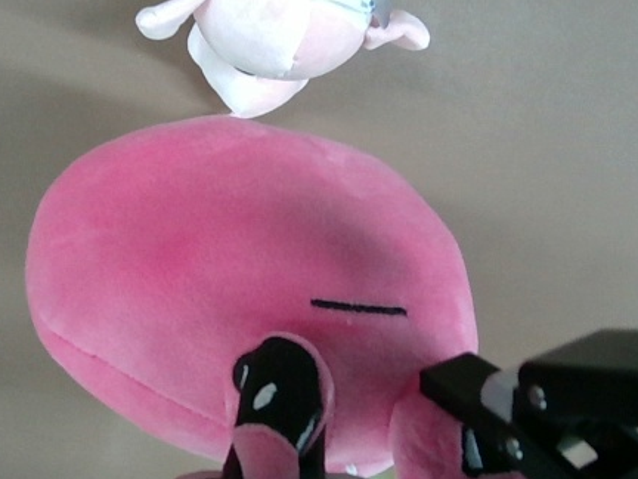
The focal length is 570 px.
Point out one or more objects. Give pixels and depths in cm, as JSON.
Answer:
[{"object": "toy", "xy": [237, 278], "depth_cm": 18.0}]

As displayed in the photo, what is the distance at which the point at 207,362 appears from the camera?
17.4 centimetres

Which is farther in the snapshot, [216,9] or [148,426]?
[216,9]

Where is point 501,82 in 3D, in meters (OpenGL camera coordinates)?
(0.166, 0.143, -0.524)

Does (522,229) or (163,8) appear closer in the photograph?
(163,8)

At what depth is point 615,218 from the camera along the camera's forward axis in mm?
614

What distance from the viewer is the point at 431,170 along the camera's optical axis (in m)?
0.537

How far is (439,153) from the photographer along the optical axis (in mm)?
532

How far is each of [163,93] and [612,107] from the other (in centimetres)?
42.6

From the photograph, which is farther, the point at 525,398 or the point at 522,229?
the point at 522,229

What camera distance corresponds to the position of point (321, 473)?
131 millimetres

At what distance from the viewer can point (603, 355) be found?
14.9 centimetres

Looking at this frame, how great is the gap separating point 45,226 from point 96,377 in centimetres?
5.3

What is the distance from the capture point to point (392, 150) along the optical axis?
1.706 ft

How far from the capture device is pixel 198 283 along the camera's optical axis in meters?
0.179

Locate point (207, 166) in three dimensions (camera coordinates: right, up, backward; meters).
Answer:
(-0.037, 0.024, -0.193)

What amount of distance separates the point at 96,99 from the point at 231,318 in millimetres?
328

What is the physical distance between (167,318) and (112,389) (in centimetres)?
2.9
